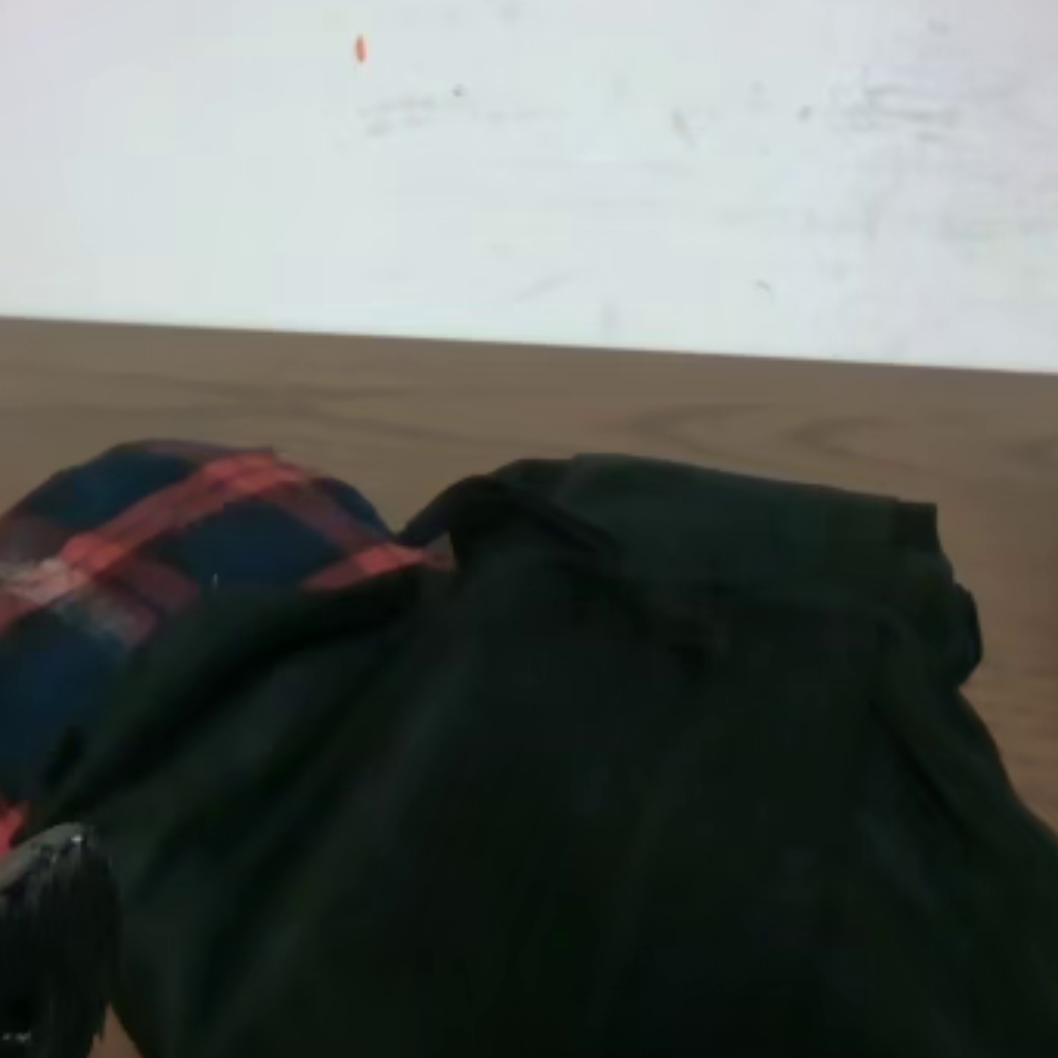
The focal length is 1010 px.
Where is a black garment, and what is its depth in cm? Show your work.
Location: (560, 808)
Edges: (60, 765), (997, 762)
Size in the image = sqrt((997 - 60)^2 + (765 - 762)^2) = 937 px
True size: about 25.5 cm
Distance from the camera = focal length * true size / size in the image = 1010 * 25.5 / 937 = 27.5 cm
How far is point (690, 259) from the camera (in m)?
0.577
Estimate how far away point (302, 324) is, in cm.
62.8
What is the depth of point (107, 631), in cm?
29.7
